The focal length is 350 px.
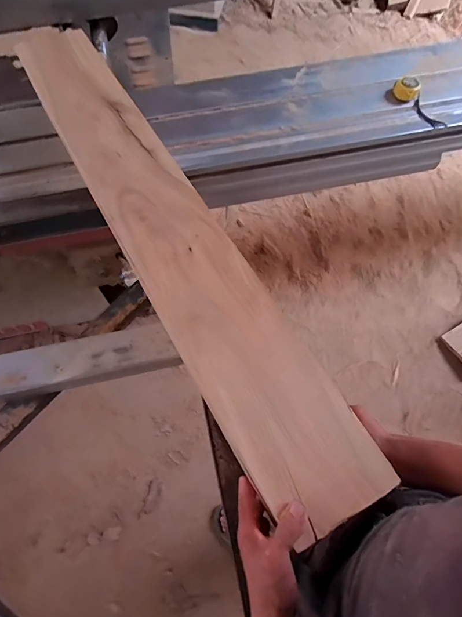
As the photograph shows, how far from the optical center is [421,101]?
3.046ft

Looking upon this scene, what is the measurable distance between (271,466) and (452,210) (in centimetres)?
188.5

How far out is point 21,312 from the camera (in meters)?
1.408

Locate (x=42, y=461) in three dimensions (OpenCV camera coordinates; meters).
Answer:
(-0.726, 0.591, 1.303)

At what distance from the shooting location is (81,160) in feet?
2.092

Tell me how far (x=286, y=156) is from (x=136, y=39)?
1.045m

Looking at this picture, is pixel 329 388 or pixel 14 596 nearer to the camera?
pixel 329 388

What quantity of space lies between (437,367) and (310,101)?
1.170 metres

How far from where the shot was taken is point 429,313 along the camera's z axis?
1.626 meters

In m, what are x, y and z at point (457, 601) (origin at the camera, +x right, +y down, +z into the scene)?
(0.160, 0.208, 0.248)

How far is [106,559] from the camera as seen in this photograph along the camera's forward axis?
1.219 meters

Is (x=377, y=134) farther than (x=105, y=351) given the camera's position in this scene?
Yes

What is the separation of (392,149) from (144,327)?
0.765 metres

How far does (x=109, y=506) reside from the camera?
1287 millimetres

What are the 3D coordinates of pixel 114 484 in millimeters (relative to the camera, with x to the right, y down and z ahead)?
(-454, 684, 1322)

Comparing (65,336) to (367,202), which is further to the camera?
(367,202)

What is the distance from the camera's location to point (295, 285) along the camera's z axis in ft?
5.447

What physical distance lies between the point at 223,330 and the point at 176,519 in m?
1.075

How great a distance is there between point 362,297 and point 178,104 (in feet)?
3.781

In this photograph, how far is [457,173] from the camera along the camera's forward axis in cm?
192.9

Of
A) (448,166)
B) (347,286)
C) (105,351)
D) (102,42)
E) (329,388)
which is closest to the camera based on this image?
(329,388)

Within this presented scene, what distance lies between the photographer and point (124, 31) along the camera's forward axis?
1.401 metres

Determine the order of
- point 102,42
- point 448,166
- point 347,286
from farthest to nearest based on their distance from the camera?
point 448,166
point 347,286
point 102,42
